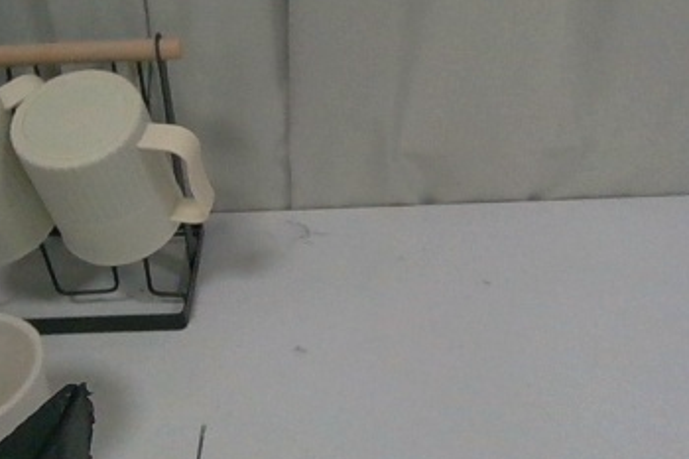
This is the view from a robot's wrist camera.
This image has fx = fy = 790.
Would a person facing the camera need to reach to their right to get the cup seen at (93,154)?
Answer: Yes
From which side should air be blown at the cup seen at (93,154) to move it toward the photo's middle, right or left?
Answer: Left
